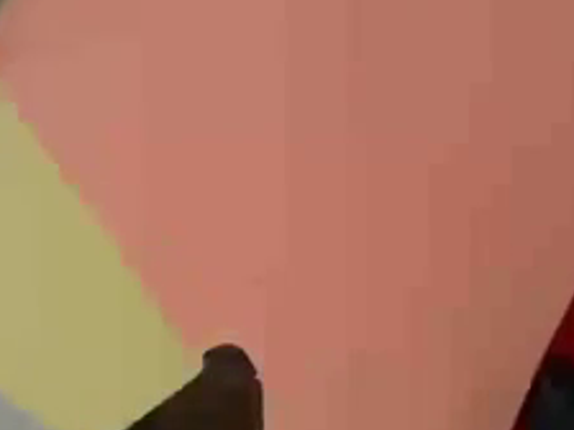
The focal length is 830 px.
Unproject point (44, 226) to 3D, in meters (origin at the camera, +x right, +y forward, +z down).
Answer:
(-0.081, 0.281, 0.004)

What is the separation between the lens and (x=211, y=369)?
9.8 cm

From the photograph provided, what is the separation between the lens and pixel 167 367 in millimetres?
224

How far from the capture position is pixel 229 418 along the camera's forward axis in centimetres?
8.3

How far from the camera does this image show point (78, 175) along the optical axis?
0.282 metres

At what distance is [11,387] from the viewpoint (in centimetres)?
25.4

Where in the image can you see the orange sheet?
(434, 108)

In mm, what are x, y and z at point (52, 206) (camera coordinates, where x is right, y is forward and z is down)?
(-79, 284, -3)

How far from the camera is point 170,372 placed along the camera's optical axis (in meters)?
0.223

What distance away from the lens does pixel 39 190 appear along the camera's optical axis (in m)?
0.292

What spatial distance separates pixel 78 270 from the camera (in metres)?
0.262
